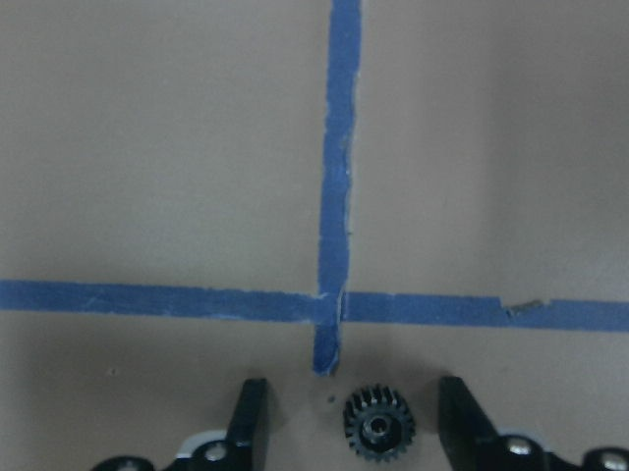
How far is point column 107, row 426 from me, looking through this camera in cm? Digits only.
17

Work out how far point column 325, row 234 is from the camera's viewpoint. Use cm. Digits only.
16

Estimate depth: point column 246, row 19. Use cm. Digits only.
16

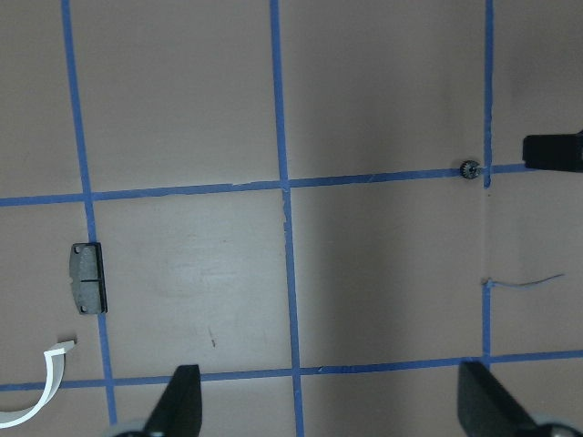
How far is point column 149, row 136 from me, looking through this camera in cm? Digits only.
44

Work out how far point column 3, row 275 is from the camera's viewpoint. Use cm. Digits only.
46

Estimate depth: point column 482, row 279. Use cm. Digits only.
47

